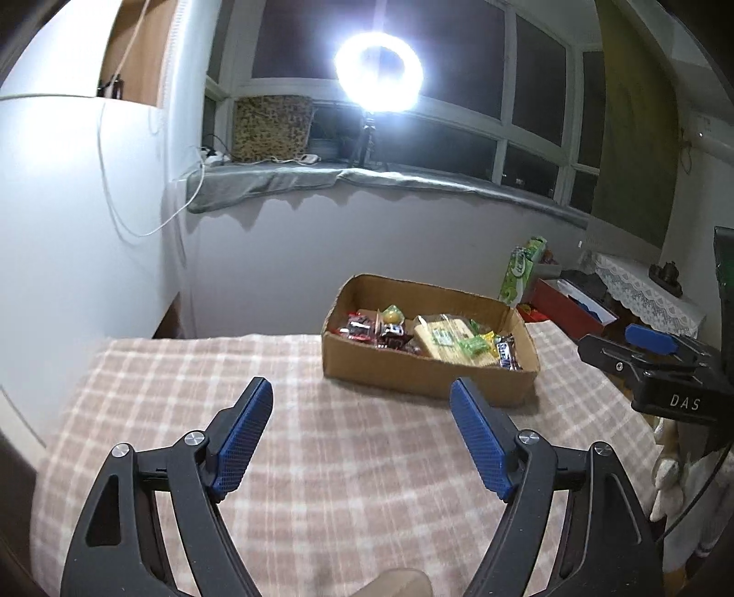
distance from camera to point (241, 152)?
Close to 107.5 centimeters.

Along the viewing direction, how far away is point (491, 92)?
It's about 124.7 centimeters away.

How far does the camera sit from point (489, 128)?
About 135.3 centimeters.

Could you estimate how far point (425, 150) is from the camera?
It's 138.5 centimeters away.

